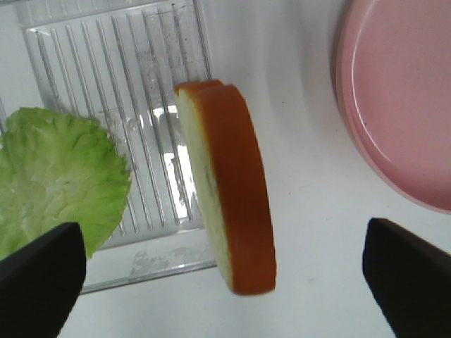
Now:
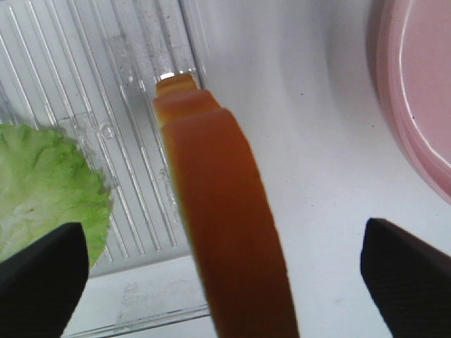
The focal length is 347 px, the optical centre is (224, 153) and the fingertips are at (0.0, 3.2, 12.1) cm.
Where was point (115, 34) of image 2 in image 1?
[146, 50]
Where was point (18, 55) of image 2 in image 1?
[70, 60]
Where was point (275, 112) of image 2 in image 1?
[263, 116]
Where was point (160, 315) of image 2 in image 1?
[166, 269]
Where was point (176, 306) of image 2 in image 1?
[179, 263]
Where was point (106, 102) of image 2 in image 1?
[134, 101]
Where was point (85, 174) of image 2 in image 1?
[112, 157]
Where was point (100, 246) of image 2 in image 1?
[116, 220]
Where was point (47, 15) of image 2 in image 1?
[96, 33]
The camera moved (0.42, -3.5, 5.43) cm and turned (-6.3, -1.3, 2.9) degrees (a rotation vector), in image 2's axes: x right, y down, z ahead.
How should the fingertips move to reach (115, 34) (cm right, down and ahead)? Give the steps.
Match in image 1: (146, 50)
Lens distortion: small
With the camera's turn undone = (146, 50) rotated by (6.3, 1.3, -2.9) degrees = (145, 12)
Parallax in x = 145 - 115 = 30 px
Pixels from centre = 145 - 224 = -79 px
Depth = (focal length * move right - pixels from centre * move ahead) / parallax = (347 * 0.42 - (-79) * 5.43) / 30 = (145.74 - (-428.97)) / 30 = 574.71 / 30 = 19.2 cm
Right of the camera ~ -5.9 cm
Down from the camera ~ -6.5 cm
Offset = (right, down, depth) - fingertips = (-5.9, -6.5, 19.2) - (0.0, 3.2, 12.1) = (-5.9, -9.7, 7.1) cm
Between the fingers? no
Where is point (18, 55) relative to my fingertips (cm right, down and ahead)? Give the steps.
Match in image 1: (70, 60)
Lens distortion: small
With the camera's turn undone = (70, 60) rotated by (6.3, 1.3, -2.9) degrees = (69, 27)
Parallax in x = 69 - 18 = 51 px
Pixels from centre = 69 - 224 = -155 px
Depth = (focal length * move right - pixels from centre * move ahead) / parallax = (347 * 0.42 - (-155) * 5.43) / 51 = (145.74 - (-841.65)) / 51 = 987.39 / 51 = 19.4 cm
Right of the camera ~ -11.3 cm
Down from the camera ~ -5.4 cm
Offset = (right, down, depth) - fingertips = (-11.3, -5.4, 19.4) - (0.0, 3.2, 12.1) = (-11.3, -8.6, 7.3) cm
Between the fingers? no
